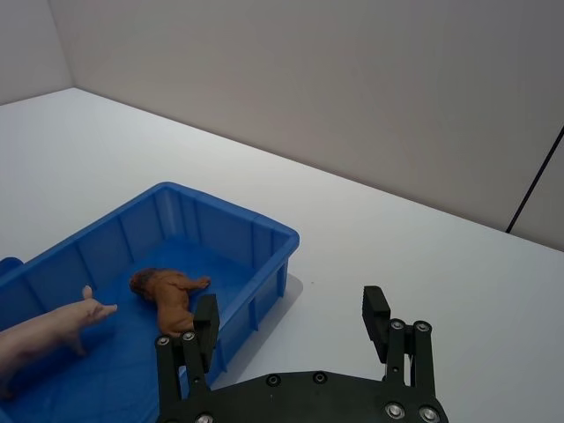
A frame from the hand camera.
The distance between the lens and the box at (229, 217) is 14.1 inches.
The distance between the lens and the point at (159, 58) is 25.6 inches.
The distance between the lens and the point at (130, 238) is 14.3 inches.
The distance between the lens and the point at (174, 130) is 26.0 inches.
